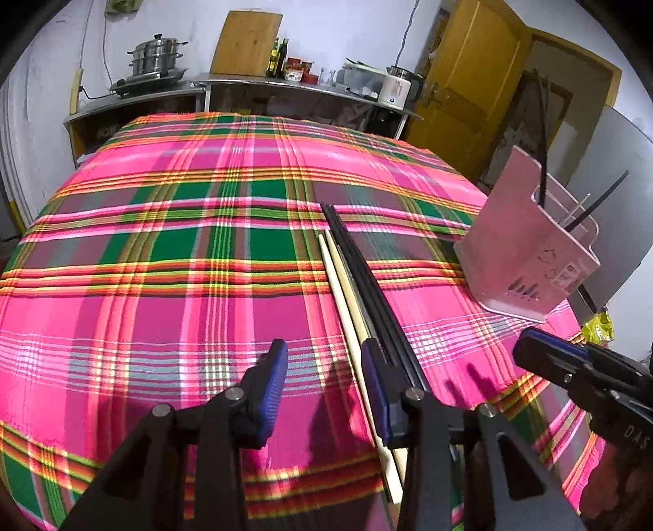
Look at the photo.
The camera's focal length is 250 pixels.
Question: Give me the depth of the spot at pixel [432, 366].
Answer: It's about 0.151 m away.

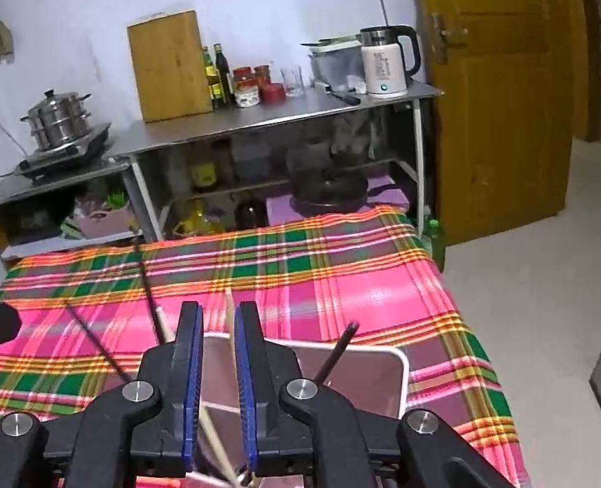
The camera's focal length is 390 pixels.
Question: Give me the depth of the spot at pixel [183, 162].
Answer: It's about 1.535 m away.

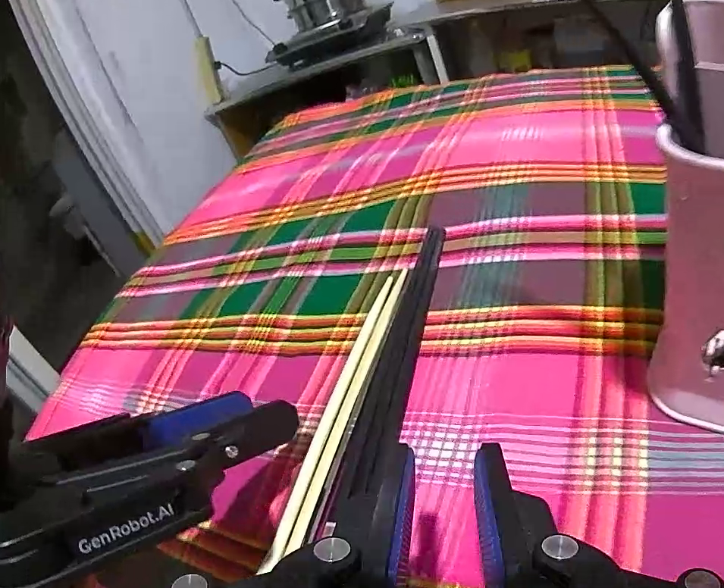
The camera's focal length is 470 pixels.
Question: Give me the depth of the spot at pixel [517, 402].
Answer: It's about 0.181 m away.

